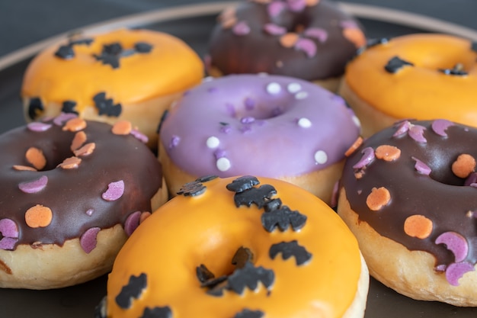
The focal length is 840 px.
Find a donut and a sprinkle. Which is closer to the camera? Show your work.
Donut: at (258, 132), depth ≈ 32.6 cm
Sprinkle: at (454, 244), depth ≈ 27.5 cm
Depths: 27.5 < 32.6
Closer: sprinkle
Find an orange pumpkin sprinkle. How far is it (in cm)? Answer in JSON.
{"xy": [417, 226], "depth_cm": 28.1}
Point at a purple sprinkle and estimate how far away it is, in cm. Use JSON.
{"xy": [33, 184], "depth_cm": 29.7}
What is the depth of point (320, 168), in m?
0.33
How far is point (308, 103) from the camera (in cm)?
34.4
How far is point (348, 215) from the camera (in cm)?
30.5
